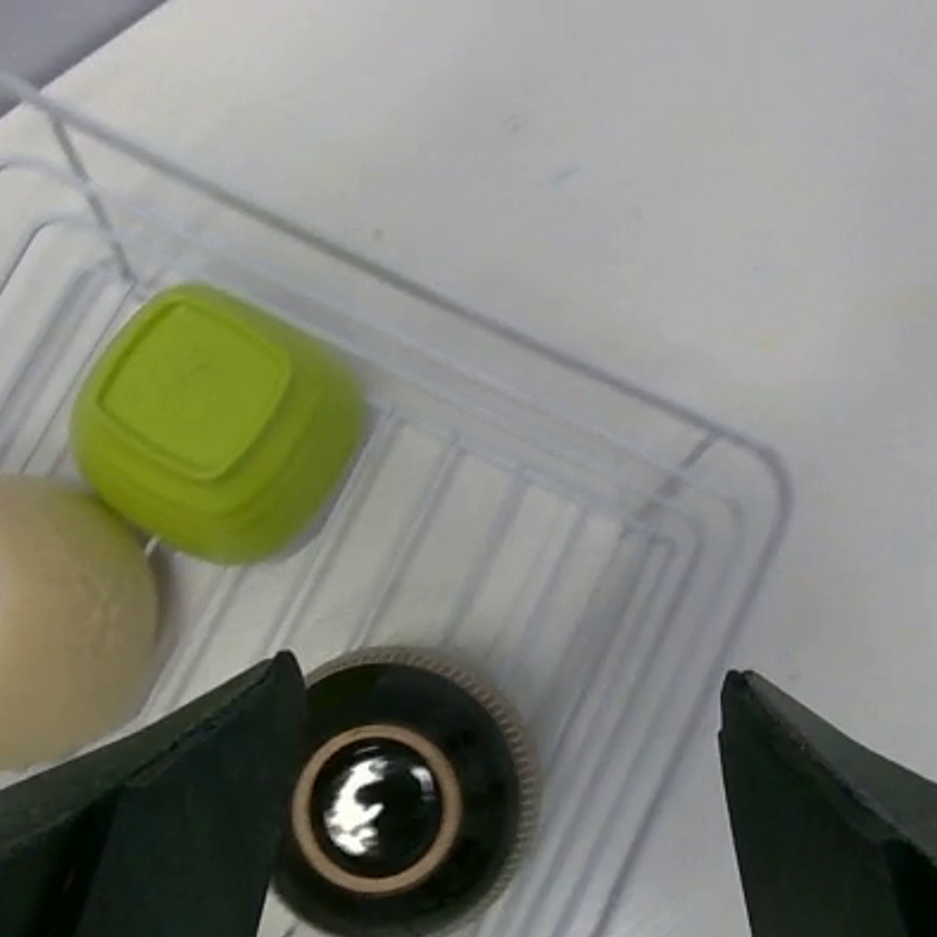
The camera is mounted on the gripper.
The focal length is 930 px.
To fit around the lime-green bowl at [219, 422], the fingers should spread 0.095m.
As far as I can tell, the lime-green bowl at [219, 422] is 0.333m from the camera.
